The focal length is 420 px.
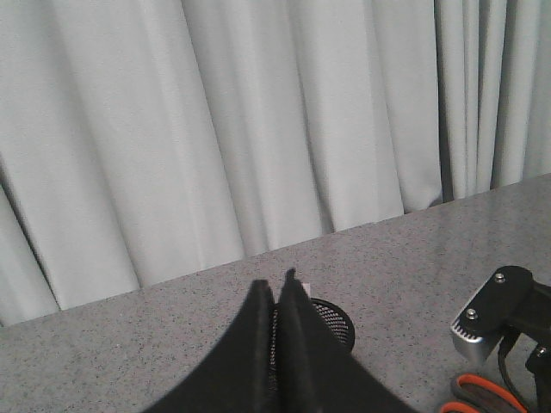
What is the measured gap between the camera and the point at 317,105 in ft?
2.082

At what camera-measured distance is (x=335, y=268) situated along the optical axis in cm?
60.7

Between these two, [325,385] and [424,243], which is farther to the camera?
[424,243]

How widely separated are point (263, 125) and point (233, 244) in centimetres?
18.8

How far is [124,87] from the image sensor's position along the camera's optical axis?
54.8 centimetres

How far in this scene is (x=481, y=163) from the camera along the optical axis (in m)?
0.798

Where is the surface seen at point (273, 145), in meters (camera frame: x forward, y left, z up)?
(0.606, 0.004, 0.062)

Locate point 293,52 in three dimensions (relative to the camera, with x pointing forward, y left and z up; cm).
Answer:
(60.1, -2.4, 19.3)

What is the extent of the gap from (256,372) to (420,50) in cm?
69.7

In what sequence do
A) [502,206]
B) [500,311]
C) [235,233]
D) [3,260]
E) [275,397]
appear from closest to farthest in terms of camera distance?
1. [275,397]
2. [500,311]
3. [3,260]
4. [235,233]
5. [502,206]

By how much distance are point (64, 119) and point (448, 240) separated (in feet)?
1.813

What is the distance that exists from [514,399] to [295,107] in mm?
429

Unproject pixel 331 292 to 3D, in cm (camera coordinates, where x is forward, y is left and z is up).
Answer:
(55.7, -7.2, -13.6)

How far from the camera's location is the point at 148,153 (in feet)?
1.905

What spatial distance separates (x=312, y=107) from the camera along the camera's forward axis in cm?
64.1

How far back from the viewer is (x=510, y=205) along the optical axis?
0.718m

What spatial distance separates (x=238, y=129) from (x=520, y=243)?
0.436 metres

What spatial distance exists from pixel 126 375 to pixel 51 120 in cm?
30.3

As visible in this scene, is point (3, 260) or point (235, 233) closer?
point (3, 260)

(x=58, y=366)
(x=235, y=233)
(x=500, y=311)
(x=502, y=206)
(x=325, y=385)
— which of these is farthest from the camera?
(x=502, y=206)

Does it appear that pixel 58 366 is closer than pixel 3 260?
Yes

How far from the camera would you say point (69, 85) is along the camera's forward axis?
0.518 metres

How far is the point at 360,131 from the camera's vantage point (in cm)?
64.2
